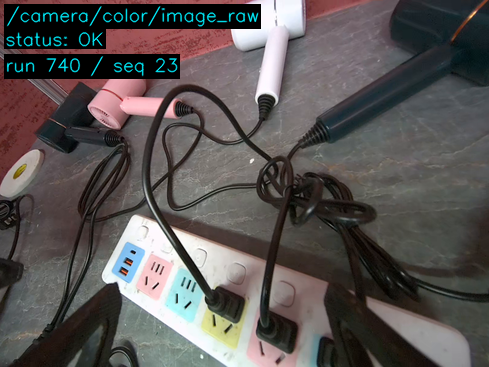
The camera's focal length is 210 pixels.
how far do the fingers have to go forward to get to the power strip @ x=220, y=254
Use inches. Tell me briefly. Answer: Roughly 3.3 inches ahead of the tips.
